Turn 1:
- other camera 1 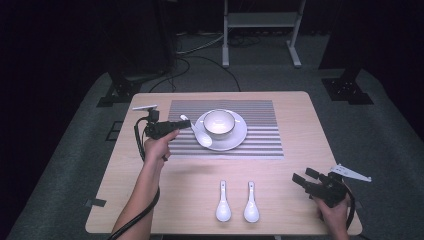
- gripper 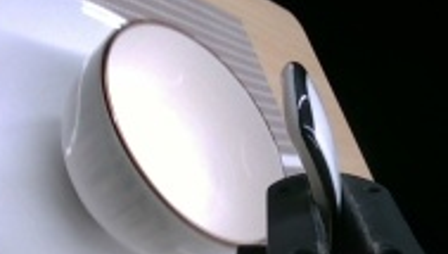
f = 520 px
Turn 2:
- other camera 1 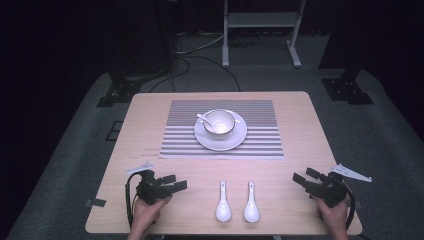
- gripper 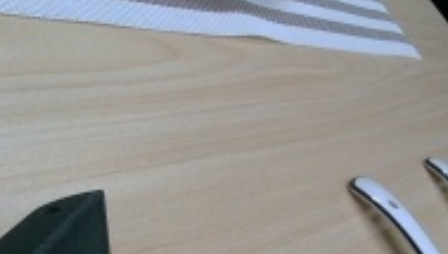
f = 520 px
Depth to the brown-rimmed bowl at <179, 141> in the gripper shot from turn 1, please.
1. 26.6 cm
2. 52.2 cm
1

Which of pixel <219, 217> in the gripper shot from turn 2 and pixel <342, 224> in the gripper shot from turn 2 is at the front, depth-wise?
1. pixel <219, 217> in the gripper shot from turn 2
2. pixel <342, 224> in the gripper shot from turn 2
1

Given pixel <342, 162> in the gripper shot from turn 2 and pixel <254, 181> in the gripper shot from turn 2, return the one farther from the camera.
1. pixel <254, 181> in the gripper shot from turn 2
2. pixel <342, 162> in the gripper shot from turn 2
2

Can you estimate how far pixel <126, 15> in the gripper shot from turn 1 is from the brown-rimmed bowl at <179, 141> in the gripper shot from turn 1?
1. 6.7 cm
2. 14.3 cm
2

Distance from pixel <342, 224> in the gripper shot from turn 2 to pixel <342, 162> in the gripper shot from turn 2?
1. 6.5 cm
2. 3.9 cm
2

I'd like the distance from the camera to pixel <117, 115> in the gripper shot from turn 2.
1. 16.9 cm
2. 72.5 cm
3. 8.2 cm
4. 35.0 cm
1

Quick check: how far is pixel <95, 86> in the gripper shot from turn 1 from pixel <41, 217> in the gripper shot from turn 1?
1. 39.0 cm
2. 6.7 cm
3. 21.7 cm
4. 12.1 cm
2

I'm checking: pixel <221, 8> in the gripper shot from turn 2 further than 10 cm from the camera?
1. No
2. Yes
2

